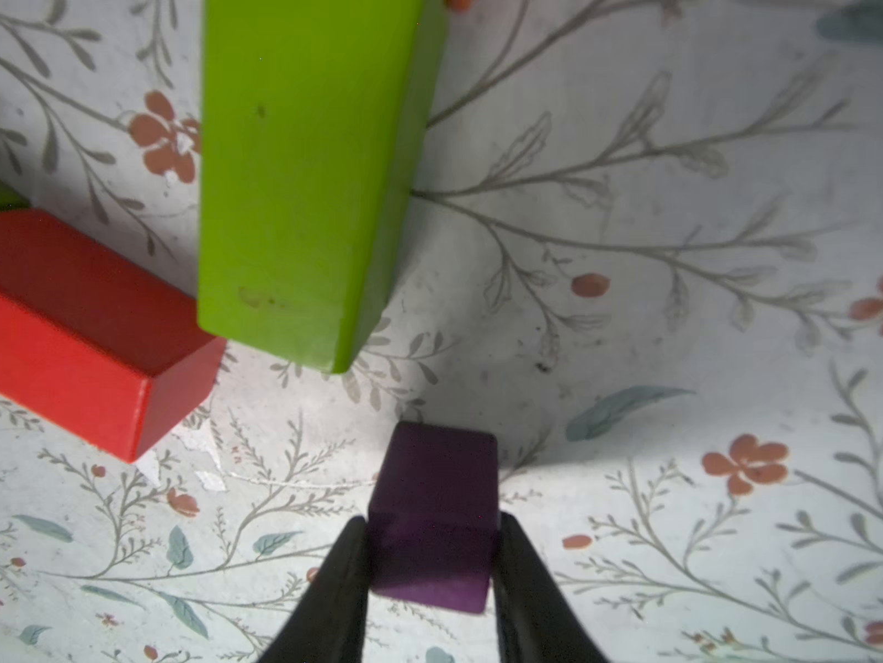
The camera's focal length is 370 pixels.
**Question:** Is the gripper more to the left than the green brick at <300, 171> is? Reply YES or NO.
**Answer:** NO

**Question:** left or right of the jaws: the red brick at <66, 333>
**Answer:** left

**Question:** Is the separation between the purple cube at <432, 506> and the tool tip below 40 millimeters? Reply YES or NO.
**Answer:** YES

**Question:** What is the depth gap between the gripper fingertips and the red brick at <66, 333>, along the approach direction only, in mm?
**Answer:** roughly 7 millimeters

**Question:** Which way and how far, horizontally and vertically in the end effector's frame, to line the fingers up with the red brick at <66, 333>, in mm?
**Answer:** 80 millimeters to the left, 51 millimeters up

